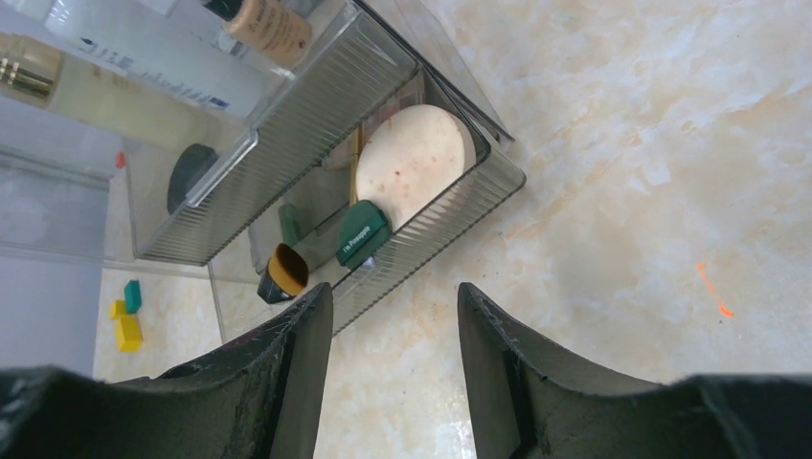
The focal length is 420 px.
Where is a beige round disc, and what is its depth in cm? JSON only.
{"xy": [418, 155], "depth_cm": 26.7}
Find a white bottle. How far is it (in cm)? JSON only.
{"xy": [120, 31], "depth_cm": 25.2}
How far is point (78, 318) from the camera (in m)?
0.784
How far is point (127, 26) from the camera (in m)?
0.254
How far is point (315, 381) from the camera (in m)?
0.115
